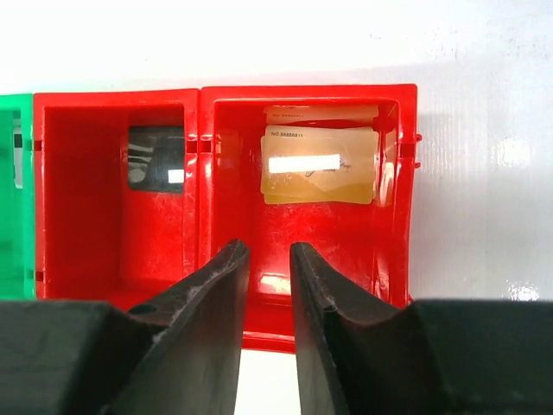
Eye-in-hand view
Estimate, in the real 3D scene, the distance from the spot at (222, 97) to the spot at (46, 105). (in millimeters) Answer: 124 mm
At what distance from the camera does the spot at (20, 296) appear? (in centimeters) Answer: 31.3 cm
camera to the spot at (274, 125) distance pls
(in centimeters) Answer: 26.2 cm
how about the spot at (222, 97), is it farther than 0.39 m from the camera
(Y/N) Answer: N
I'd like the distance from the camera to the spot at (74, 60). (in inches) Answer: 12.1 in
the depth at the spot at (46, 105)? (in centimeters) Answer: 22.2 cm
